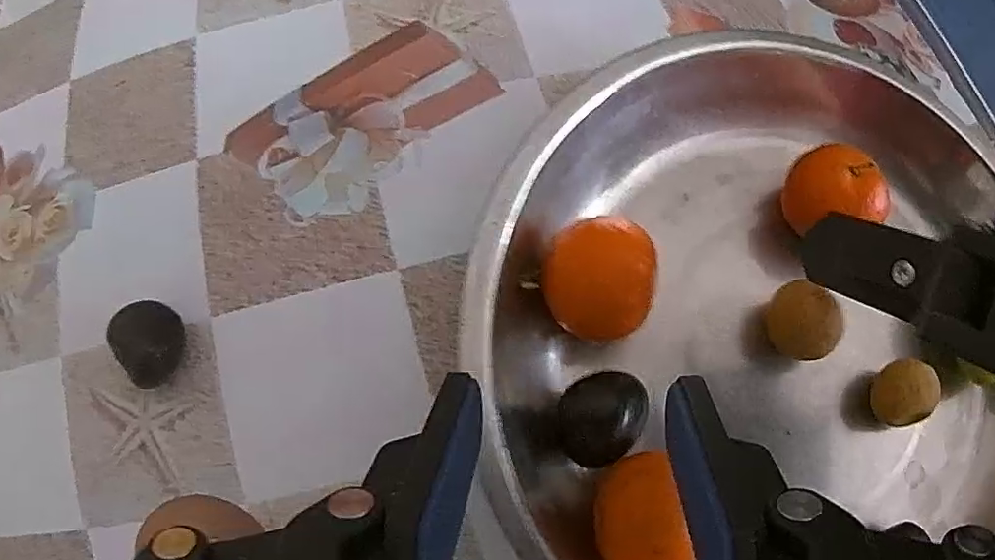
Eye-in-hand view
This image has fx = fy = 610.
more distant: the steel bowl at (685, 139) or the dark fruit at (603, 414):
steel bowl
depth reading for the small brown fruit at (805, 321) (cm):
18.0
the dark fruit at (603, 414) width, estimated (cm):
2.5
